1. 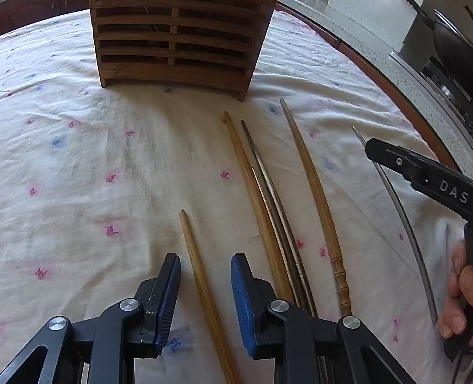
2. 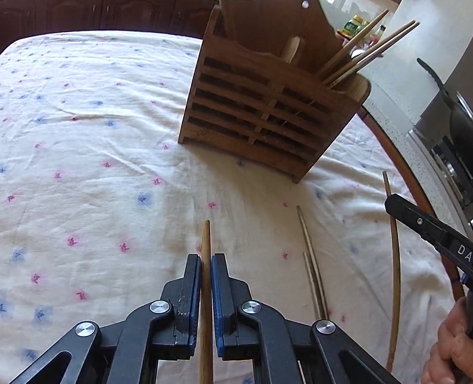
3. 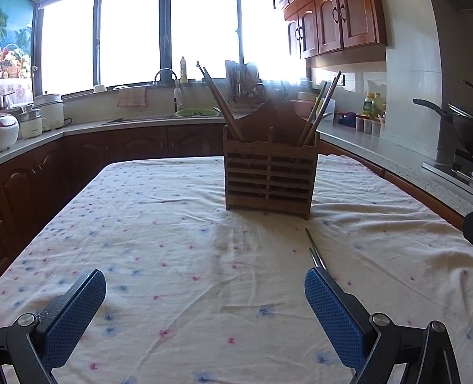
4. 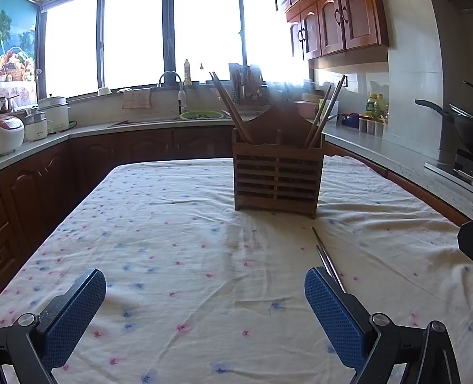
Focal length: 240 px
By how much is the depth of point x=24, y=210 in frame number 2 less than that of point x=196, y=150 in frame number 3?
1.299 m

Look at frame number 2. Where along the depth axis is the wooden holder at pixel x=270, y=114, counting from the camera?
0.210 m

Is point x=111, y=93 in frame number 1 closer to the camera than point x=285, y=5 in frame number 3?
yes

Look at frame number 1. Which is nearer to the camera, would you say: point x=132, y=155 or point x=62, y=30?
point x=132, y=155

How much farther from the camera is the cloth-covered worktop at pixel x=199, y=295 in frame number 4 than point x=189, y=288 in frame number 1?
0.109 m

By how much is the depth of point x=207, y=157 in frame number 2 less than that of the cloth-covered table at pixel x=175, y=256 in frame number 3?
0.039 m

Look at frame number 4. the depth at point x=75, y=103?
1.666 m

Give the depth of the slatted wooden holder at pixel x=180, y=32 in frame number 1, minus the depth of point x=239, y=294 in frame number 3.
-0.065 m

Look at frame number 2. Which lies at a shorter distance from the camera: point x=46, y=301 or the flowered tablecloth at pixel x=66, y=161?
point x=46, y=301

